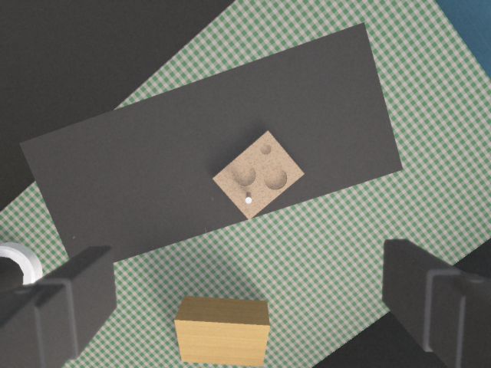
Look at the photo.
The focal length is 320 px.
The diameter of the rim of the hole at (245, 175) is 3.1 cm.
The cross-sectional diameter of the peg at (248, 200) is 0.8 cm.
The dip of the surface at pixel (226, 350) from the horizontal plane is 30 deg.
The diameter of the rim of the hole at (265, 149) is 1.5 cm.
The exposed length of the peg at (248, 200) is 4.2 cm.
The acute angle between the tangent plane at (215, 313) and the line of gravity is 0 deg.
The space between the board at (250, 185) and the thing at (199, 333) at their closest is 13.0 cm.
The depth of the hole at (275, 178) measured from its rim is 0.6 cm.
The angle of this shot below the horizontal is 82 deg.
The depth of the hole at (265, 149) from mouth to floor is 0.3 cm.
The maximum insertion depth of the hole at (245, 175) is 0.4 cm.
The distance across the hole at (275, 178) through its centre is 3.3 cm.
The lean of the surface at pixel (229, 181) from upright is 90 deg.
